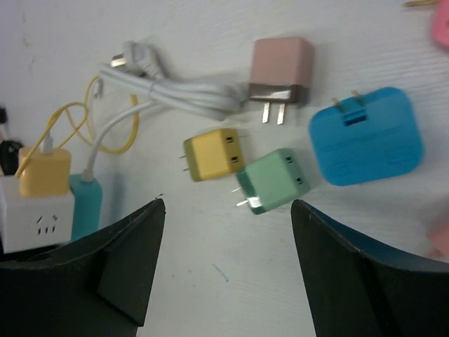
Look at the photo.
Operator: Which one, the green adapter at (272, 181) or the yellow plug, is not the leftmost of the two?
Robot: The green adapter.
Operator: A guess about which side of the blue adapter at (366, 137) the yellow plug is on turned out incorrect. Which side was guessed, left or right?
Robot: Right.
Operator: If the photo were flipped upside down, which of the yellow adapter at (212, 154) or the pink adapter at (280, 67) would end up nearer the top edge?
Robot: The yellow adapter.
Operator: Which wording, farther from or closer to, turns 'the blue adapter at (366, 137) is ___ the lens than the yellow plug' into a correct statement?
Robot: Closer to.
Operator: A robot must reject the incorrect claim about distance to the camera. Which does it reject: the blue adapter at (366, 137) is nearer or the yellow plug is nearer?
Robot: The yellow plug is nearer.
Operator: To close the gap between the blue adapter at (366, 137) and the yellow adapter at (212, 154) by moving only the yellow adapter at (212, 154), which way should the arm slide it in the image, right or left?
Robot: Right.
